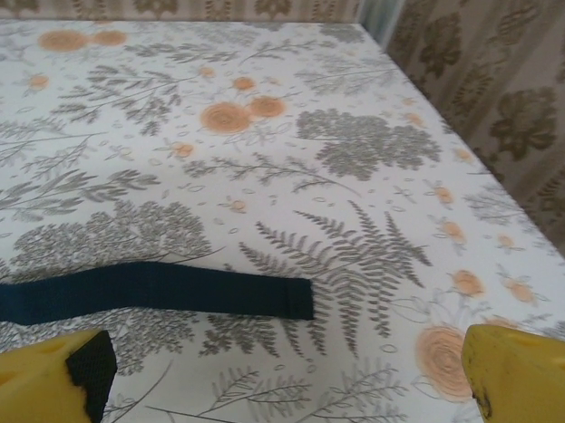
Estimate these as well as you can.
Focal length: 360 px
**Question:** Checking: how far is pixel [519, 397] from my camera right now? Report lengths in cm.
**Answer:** About 7.3 cm

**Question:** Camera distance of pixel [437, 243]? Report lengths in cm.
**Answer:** About 24.9 cm

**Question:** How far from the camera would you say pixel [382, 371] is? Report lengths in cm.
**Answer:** About 18.8 cm

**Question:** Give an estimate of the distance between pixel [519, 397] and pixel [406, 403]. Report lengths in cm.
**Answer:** About 12.3 cm

